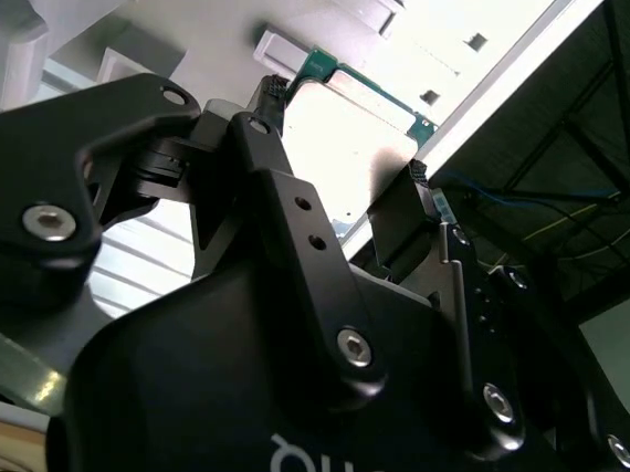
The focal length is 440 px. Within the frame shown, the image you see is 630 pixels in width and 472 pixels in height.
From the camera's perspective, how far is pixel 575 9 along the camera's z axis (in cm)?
24.9

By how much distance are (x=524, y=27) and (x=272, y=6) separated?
146 millimetres

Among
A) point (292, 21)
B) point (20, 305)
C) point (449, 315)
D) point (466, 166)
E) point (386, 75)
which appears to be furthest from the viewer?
point (466, 166)

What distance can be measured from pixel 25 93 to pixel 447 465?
15.2cm

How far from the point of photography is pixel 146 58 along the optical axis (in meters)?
0.24

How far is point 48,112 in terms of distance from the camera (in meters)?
0.08

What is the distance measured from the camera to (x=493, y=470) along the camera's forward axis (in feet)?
0.25

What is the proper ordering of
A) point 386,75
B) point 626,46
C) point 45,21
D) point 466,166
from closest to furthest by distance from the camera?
point 45,21
point 386,75
point 626,46
point 466,166

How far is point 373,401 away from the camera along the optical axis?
0.07 m

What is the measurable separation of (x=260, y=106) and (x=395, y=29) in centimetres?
15.8

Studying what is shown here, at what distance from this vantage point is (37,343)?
0.06 metres

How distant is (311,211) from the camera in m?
0.09

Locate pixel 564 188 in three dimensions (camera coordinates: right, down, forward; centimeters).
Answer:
(74.0, -14.1, 131.3)

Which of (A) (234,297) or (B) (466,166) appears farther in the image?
(B) (466,166)

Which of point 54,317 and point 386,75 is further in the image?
point 386,75

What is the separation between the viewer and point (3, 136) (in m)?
0.07

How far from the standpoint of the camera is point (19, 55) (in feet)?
0.40

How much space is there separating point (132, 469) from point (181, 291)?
0.03 m

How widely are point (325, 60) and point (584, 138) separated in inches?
48.86

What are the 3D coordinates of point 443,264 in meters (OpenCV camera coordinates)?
(0.033, 0.007, 0.114)

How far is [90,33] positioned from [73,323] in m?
0.25

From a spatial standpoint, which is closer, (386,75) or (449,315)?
(449,315)

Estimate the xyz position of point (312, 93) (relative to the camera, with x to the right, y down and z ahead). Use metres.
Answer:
(-0.001, -0.045, 0.140)
